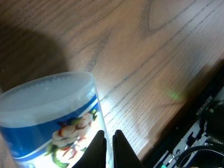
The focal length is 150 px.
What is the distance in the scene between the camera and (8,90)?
0.136m

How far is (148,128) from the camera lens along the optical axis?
0.804ft

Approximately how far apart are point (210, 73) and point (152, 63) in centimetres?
15.4

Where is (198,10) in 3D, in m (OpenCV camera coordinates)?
(0.133, -0.113, 0.232)

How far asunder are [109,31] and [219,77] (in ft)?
0.797

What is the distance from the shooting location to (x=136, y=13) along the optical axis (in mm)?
181

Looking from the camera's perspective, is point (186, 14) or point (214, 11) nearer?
point (186, 14)

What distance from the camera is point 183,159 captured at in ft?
0.870

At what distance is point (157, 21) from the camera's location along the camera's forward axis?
199 millimetres

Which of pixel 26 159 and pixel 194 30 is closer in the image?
pixel 26 159

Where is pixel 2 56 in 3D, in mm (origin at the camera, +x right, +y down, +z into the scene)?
(-95, -24, 128)

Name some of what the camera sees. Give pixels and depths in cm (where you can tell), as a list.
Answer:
- tub [47, 122]: 10.3 cm
- lid [45, 91]

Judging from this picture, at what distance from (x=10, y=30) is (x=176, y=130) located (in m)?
0.276

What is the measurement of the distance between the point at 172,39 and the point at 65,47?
0.500ft

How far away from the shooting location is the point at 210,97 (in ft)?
0.880

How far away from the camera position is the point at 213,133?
255 mm

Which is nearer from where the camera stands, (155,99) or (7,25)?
(7,25)

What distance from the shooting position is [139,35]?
0.191 m
